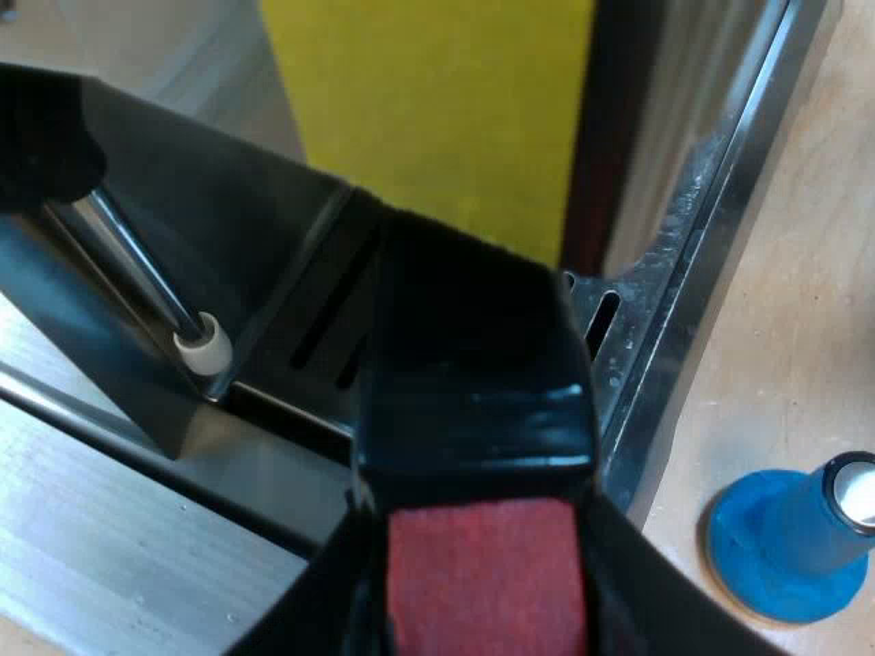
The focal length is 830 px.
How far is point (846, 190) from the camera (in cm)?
35.2
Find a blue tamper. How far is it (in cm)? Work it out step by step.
Pixel: (790, 533)
Edges: (790, 472), (790, 621)
Size in pixels = 621 - 472 = 149 px
Real size ≈ 4.9 cm
Depth = focal length × real size / size in pixels = 830 × 4.9 / 149 = 27.3 cm
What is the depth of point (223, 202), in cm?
22.4
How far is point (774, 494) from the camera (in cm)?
27.5
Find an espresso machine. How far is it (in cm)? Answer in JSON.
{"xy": [189, 267], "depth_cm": 21.9}
